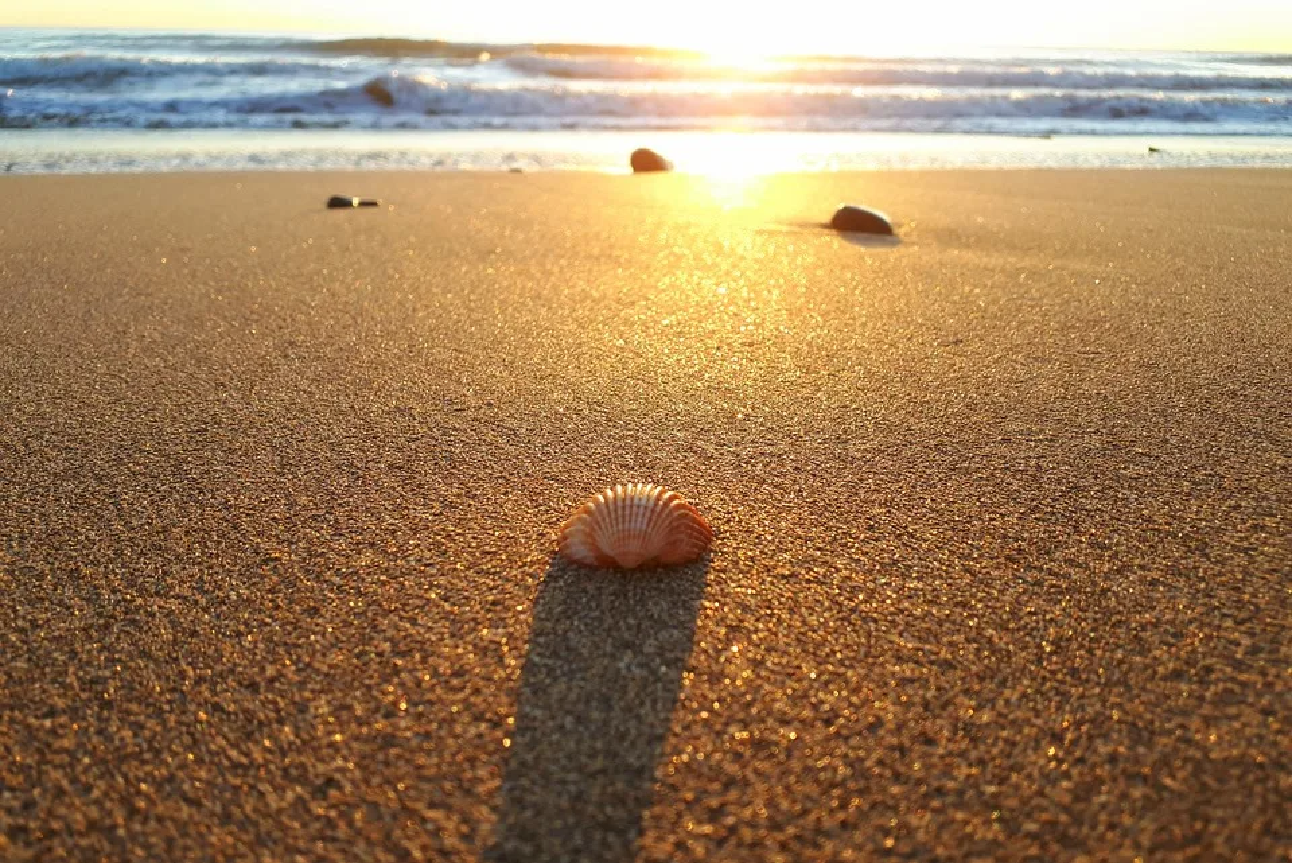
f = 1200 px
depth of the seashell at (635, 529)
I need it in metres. 0.313
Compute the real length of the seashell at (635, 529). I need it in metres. 0.039
